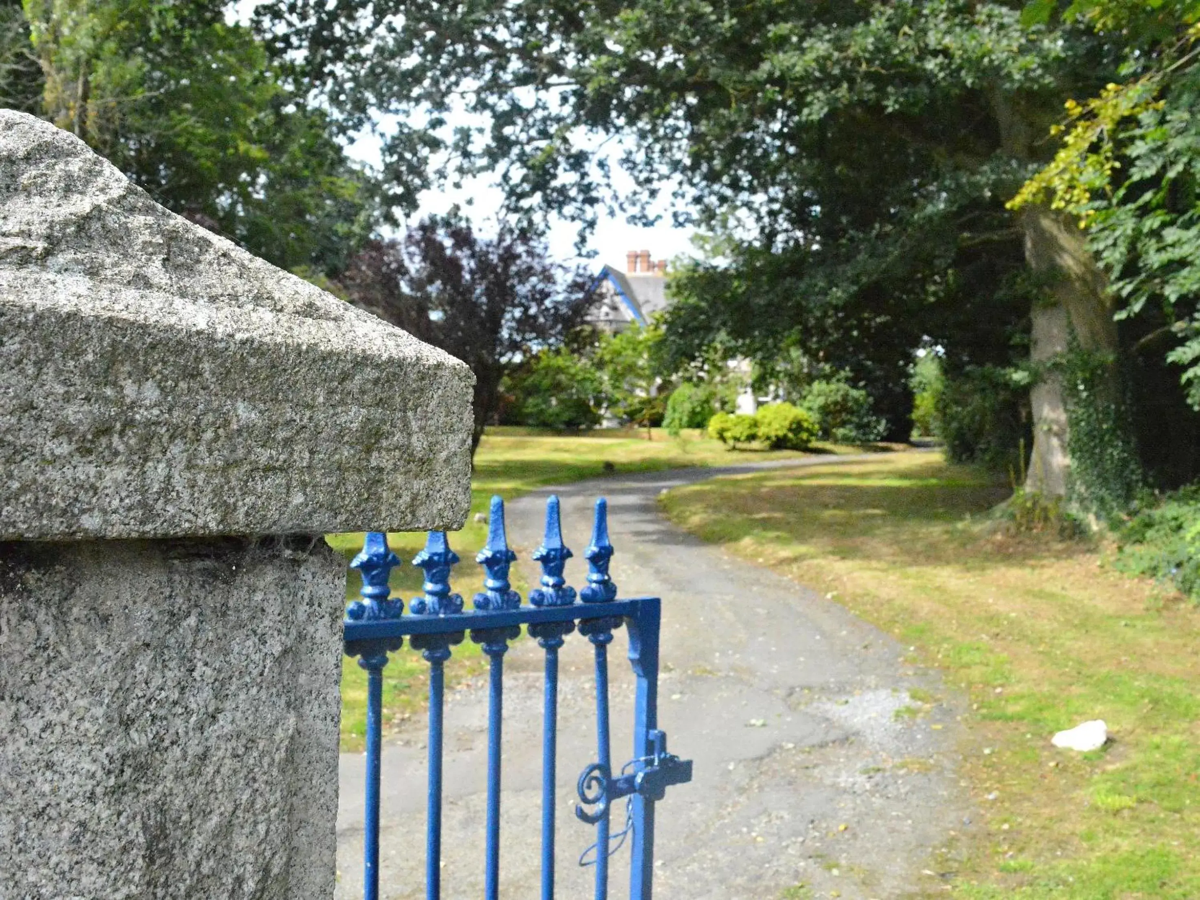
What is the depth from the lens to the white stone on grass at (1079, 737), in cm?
653.9
